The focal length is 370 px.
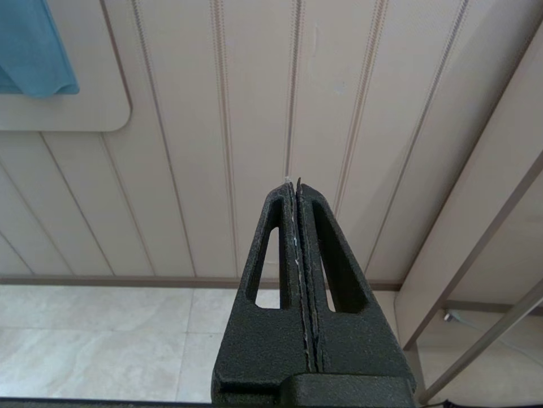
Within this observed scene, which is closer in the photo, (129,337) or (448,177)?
(448,177)

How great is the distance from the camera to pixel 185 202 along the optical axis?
2.630ft

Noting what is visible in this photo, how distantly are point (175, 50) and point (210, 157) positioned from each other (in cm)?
21.3

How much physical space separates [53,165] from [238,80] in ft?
1.35

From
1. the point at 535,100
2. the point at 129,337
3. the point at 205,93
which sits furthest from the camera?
the point at 129,337

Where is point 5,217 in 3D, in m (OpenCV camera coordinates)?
(-0.607, 0.030, 0.817)

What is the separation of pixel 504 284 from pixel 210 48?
0.91 meters

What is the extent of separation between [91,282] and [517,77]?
1067 millimetres

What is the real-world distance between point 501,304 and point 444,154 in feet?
1.88

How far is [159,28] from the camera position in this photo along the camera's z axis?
1.761 feet

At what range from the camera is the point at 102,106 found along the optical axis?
609mm

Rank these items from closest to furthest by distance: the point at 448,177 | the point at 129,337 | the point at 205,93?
the point at 205,93, the point at 448,177, the point at 129,337

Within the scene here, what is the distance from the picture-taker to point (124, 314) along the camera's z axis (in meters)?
0.97

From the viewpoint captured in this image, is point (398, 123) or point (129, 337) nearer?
point (398, 123)

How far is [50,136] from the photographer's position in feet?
2.18

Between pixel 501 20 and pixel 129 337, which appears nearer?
pixel 501 20

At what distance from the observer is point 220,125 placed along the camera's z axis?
2.173 feet

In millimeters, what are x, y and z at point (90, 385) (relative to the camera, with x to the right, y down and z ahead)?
(-429, 429, 847)

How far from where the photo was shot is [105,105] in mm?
607

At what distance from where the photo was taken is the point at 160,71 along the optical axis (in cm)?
58.4

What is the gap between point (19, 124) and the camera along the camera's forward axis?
630 millimetres

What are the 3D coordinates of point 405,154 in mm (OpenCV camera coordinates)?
(258, -95, 714)

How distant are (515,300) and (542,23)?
760mm
